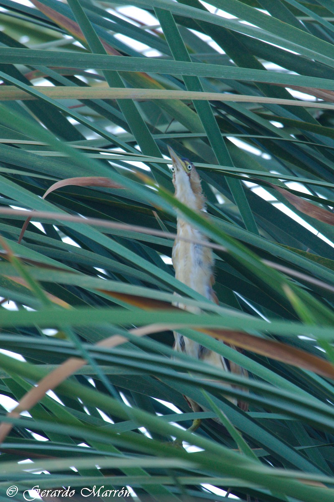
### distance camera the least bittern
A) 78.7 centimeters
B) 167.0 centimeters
A

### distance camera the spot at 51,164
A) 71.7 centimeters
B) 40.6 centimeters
A

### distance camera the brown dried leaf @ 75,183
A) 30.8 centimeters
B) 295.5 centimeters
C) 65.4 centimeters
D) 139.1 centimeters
C

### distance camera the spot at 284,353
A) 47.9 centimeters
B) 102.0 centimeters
A

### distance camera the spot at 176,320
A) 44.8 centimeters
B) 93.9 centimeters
A

